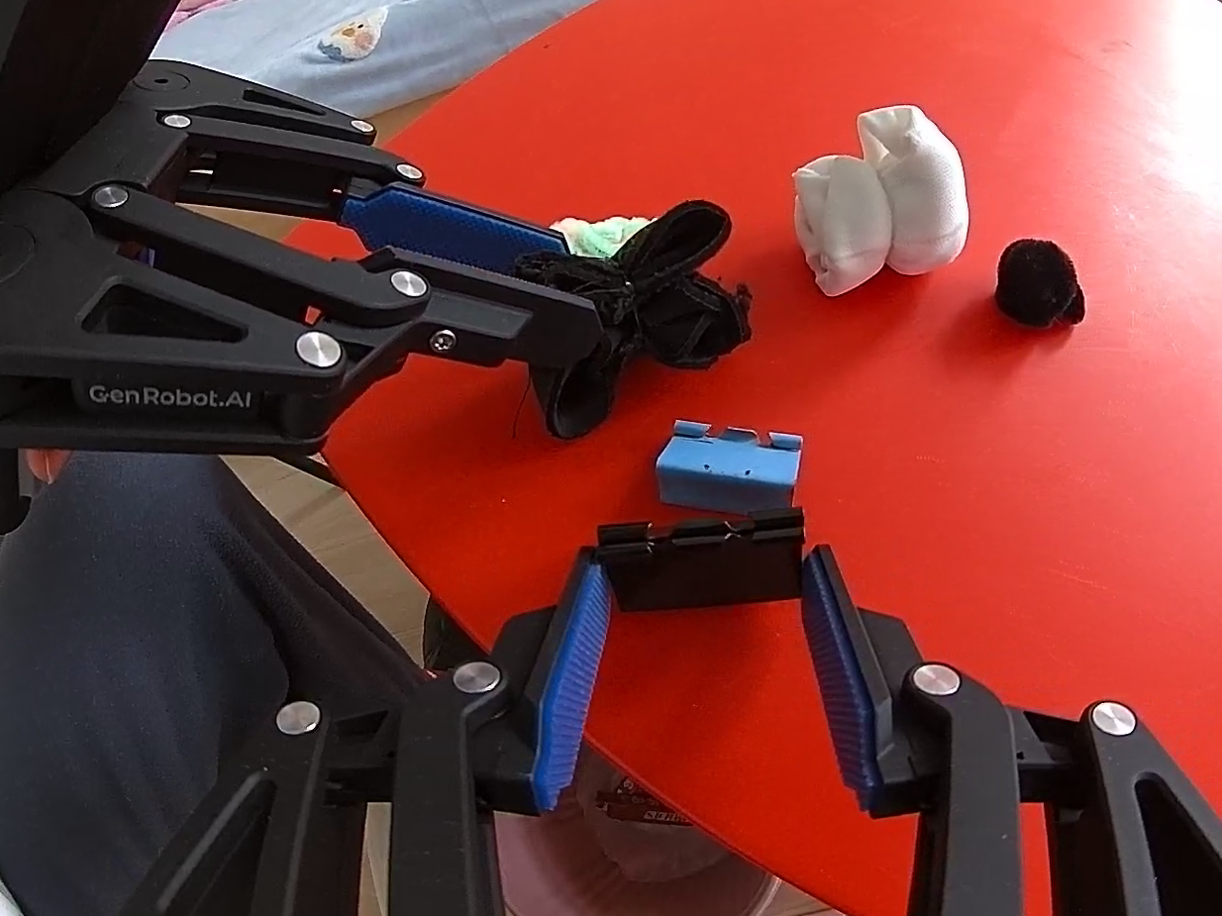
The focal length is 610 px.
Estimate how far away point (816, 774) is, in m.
0.113
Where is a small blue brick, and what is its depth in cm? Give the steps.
Pixel: (731, 471)
Edge pixels: (656, 460), (796, 478)
Size in pixels = sqrt((796 - 656)**2 + (478 - 460)**2) = 141 px
Actual size ~ 3.2 cm
Depth = focal length * actual size / size in pixels = 610 * 3.2 / 141 = 13.8 cm
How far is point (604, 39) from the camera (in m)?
0.275
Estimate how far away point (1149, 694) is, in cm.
10.7
